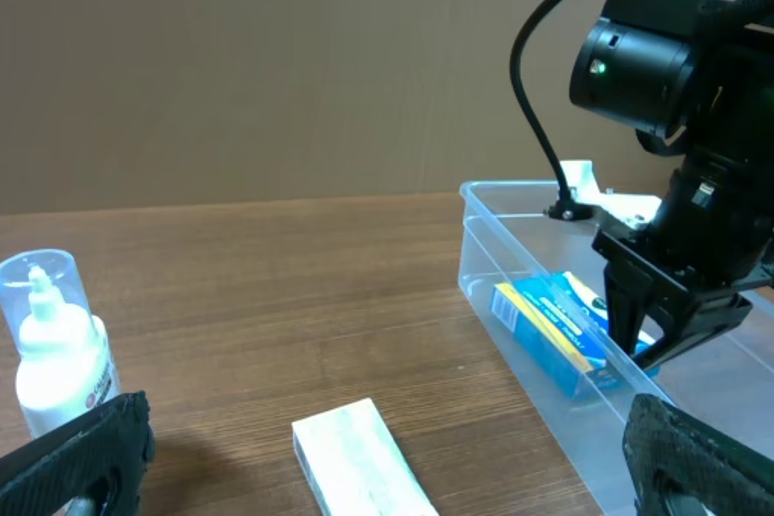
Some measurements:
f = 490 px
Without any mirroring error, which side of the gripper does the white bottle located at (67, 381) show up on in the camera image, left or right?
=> left
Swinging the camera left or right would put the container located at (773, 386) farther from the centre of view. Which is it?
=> left
